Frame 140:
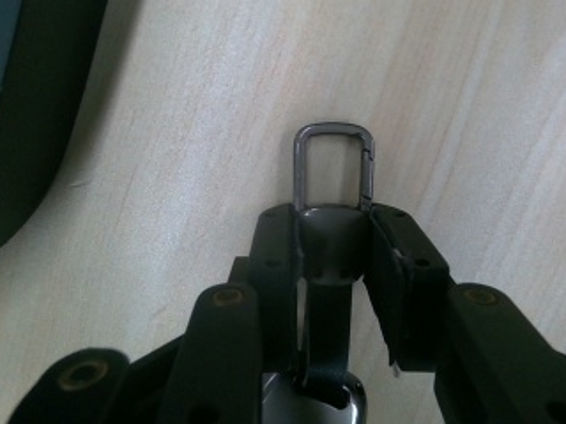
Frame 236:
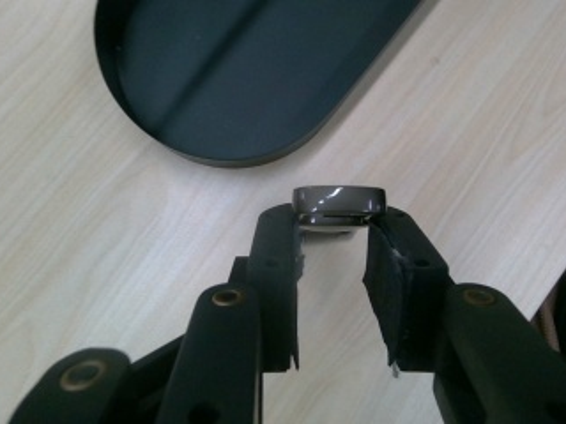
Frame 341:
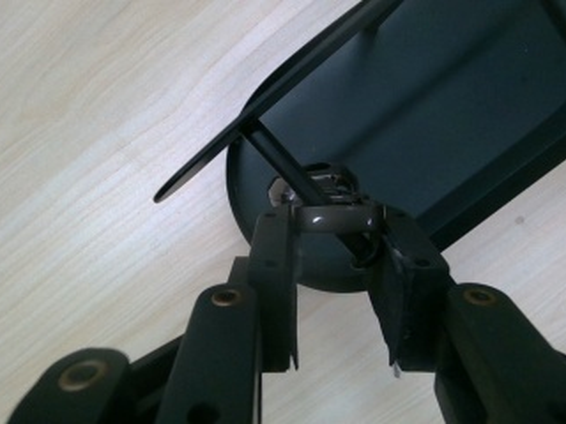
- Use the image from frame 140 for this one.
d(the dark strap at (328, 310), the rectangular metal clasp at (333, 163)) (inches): 1.6
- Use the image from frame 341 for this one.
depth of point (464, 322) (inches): 2.5
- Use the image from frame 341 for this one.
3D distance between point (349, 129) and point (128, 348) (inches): 8.8
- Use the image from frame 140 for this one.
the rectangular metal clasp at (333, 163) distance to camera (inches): 4.1
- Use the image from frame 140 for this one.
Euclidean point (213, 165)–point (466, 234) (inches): 3.0
